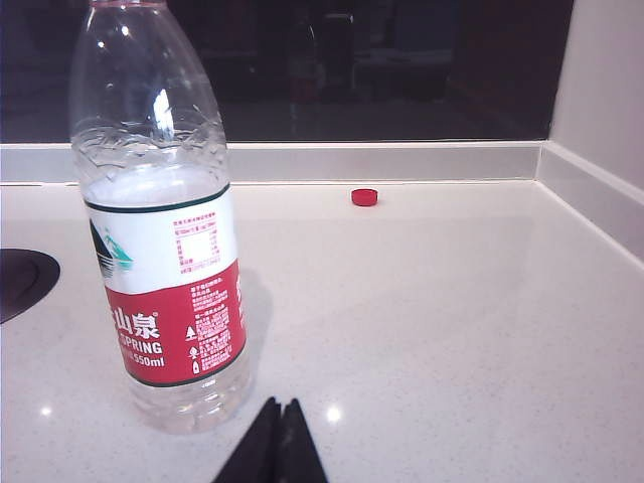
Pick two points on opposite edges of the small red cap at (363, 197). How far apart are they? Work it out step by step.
Actual size ≈ 3.1 cm
Endpoints: (351, 197), (376, 197)
Size in the image = 376 - 351 = 25 px
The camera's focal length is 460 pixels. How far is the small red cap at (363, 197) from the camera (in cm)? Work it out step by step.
Distance = focal length · actual size / size in the image = 460 · 3.1 / 25 = 57.0 cm
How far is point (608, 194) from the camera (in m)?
0.484
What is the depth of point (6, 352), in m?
0.310
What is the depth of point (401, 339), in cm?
31.9
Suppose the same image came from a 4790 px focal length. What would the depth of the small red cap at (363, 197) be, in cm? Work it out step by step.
Distance = focal length · actual size / size in the image = 4790 · 3.1 / 25 = 594.0 cm
